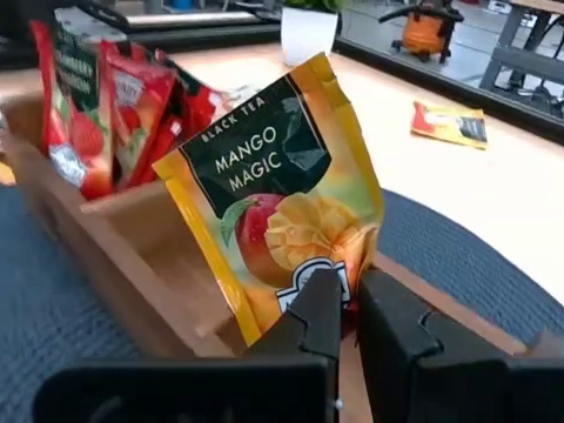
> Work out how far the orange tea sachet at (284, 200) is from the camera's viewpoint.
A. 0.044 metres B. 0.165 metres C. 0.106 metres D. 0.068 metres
C
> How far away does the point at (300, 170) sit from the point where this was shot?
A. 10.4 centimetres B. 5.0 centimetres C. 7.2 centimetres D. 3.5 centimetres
A
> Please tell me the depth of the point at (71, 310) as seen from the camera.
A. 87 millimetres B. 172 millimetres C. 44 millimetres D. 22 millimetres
B
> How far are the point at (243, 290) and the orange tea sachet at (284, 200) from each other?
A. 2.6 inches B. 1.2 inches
B
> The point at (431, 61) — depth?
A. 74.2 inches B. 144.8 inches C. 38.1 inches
B
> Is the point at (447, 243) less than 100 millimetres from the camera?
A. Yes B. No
B
